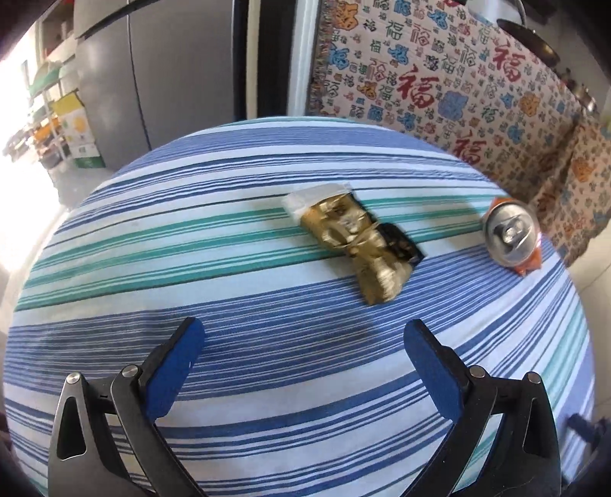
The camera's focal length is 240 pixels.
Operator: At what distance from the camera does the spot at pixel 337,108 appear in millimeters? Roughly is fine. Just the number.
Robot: 645
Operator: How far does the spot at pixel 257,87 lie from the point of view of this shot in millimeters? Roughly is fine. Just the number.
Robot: 609
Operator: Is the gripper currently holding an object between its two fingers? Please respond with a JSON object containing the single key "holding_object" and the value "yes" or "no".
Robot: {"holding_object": "no"}
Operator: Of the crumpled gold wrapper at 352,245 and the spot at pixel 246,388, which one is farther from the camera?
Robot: crumpled gold wrapper at 352,245
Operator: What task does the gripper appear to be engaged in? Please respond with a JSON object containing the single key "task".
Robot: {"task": "apparently approaching items on a table, possibly to pick one up or clear them away"}
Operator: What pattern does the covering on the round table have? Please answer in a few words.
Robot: Blue, green and white stripes
